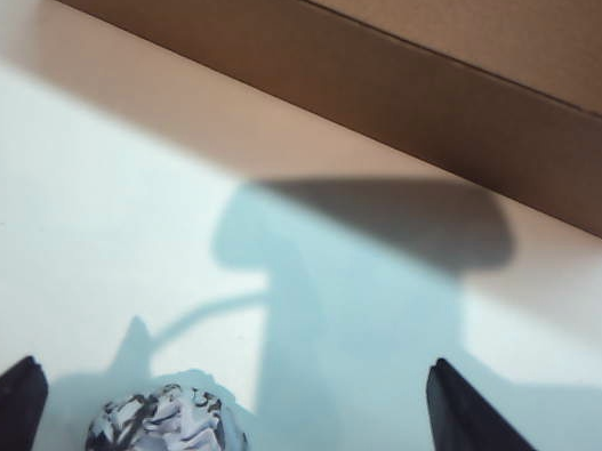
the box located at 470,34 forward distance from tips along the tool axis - 9.8 centimeters
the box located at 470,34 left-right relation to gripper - right
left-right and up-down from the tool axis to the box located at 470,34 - right by 6.3 centimeters / up by 3.5 centimeters
